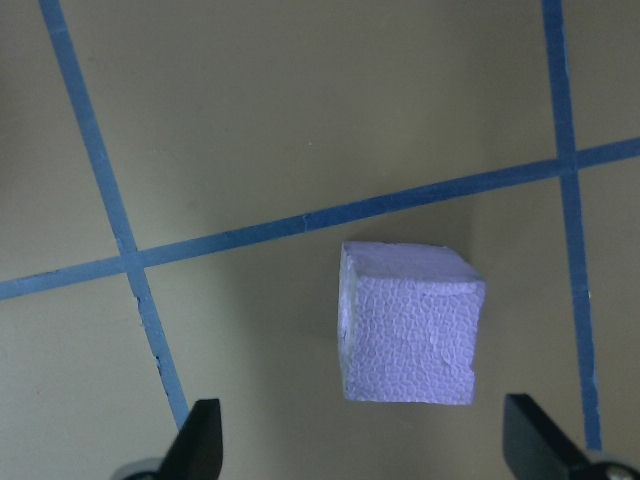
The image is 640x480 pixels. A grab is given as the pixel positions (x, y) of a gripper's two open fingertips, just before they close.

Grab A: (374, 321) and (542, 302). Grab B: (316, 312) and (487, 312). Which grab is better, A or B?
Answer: B

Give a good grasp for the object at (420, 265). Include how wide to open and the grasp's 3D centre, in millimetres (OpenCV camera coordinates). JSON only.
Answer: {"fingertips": [[318, 348], [489, 277]], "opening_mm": 90, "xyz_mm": [38, 37, 226]}

